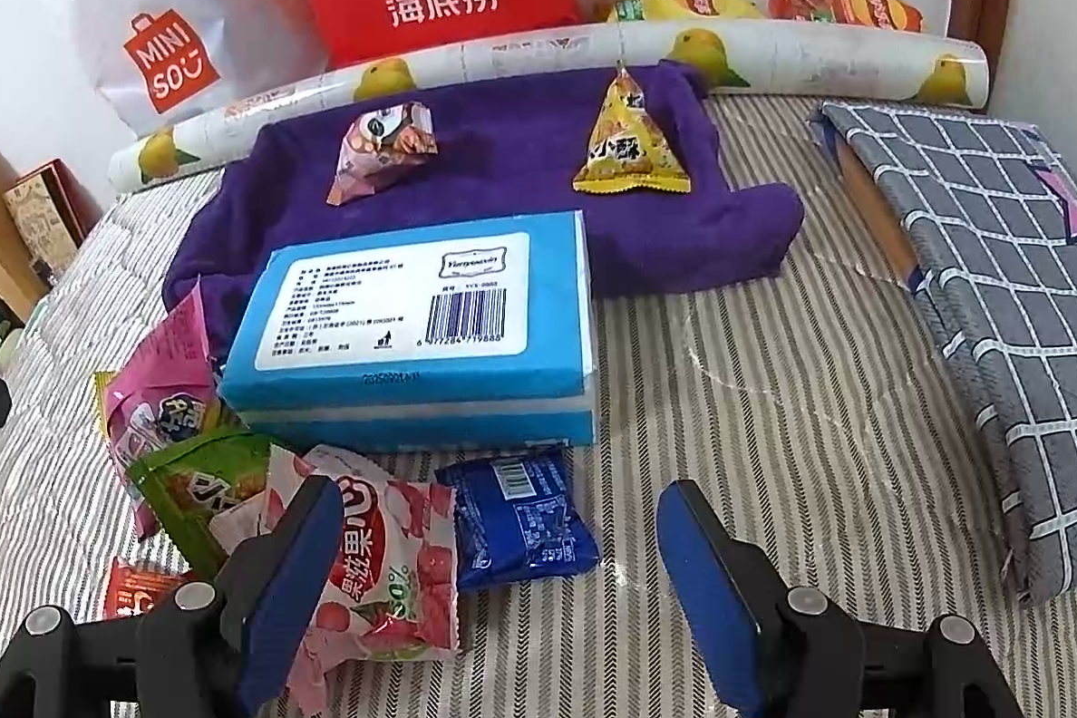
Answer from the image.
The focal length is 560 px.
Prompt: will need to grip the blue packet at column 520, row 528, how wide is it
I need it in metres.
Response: 0.04 m.

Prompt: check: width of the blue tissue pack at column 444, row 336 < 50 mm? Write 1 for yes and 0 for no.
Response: 0

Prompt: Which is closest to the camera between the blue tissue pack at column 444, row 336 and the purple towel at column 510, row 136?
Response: The blue tissue pack.

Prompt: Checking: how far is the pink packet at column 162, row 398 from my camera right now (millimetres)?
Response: 226 mm.

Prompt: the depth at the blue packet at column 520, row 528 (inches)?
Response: 7 in.

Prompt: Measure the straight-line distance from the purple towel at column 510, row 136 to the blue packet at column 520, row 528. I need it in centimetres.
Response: 30 cm.

